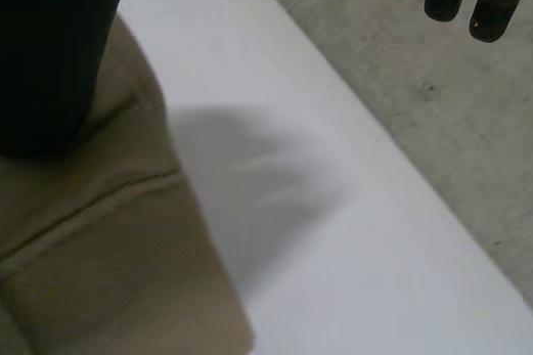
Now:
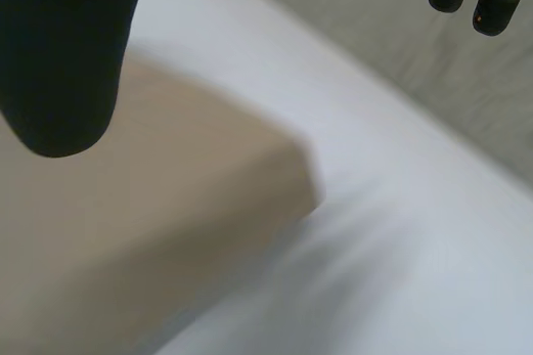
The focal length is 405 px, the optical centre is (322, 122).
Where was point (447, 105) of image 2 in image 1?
[337, 36]
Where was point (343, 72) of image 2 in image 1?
out of view
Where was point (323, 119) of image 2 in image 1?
out of view
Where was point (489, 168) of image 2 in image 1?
[365, 115]
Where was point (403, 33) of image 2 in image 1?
out of view
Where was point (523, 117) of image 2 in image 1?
[415, 65]
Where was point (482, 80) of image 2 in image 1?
[382, 13]
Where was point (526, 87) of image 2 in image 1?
[427, 31]
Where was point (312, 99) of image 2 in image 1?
out of view
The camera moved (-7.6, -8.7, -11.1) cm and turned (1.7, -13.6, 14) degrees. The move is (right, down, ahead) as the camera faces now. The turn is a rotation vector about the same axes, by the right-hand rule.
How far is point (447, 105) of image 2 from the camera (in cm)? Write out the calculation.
In image 1: (337, 36)
Lens distortion: small
Corrected for the turn = (337, 36) rotated by (-1.7, 13.6, -14) degrees = (414, 33)
Shift in y = 33 − 105 = -72 px
Pixels from centre = 33 − 122 = -89 px
Depth = (focal length × move down − pixels from centre × move ahead) / shift = (405 × (-8.7) − (-89) × (-11.1)) / (-72) = (-3523.5 − 987.9) / (-72) = -4511.4 / (-72) = 62.7 cm
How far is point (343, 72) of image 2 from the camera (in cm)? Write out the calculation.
In image 1: out of view, so can't triangulate
Depth ≈ 65.6 cm
